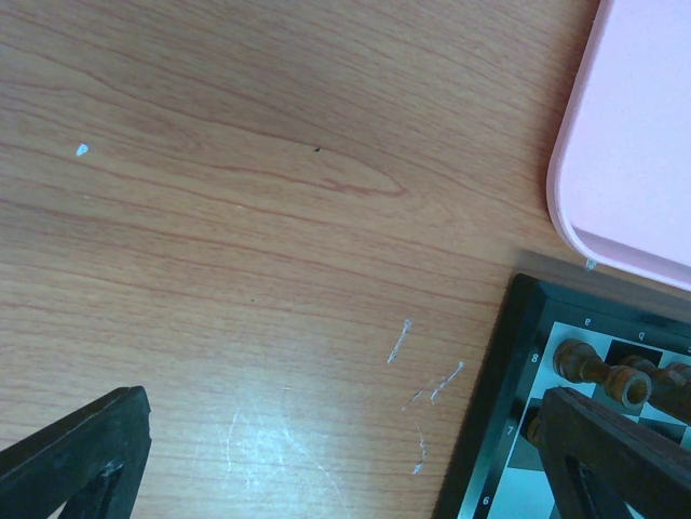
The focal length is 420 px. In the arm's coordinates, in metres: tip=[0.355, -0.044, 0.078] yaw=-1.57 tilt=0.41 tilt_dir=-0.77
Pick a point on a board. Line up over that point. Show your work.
Board: pixel (495, 480)
Spot straight below the gripper: (294, 331)
Offset right in the image: about 0.080 m
Offset up in the image: about -0.066 m
Image right, in the arm's axes = (cos(yaw), sin(yaw)) = (cos(-1.57), sin(-1.57)) = (0.001, -1.000)
Image up, in the arm's axes = (-sin(yaw), cos(yaw)) = (1.000, 0.001)
Move = offset right * image right + offset up * image up = 0.080 * (0.001, -1.000) + (-0.066) * (1.000, 0.001) = (-0.066, -0.080) m
New position = tip + move = (0.355, -0.044) + (-0.066, -0.080) = (0.289, -0.124) m
Distance to move = sqrt((-0.066)^2 + (-0.080)^2) = 0.104 m
Lined up before the move (within 0.02 m)? 0.104 >= 0.02, so no
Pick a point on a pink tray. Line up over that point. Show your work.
Pink tray: pixel (620, 164)
Spot straight below the gripper: (294, 331)
Offset right in the image: about 0.144 m
Offset up in the image: about 0.064 m
Image right, in the arm's axes = (cos(yaw), sin(yaw)) = (cos(-1.57), sin(-1.57)) = (0.001, -1.000)
Image up, in the arm's axes = (-sin(yaw), cos(yaw)) = (1.000, 0.001)
Move = offset right * image right + offset up * image up = 0.144 * (0.001, -1.000) + 0.064 * (1.000, 0.001) = (0.064, -0.144) m
New position = tip + move = (0.355, -0.044) + (0.064, -0.144) = (0.419, -0.188) m
Distance to move = sqrt(0.064^2 + (-0.144)^2) = 0.158 m
Lined up before the move (within 0.02 m)? 0.158 >= 0.02, so no
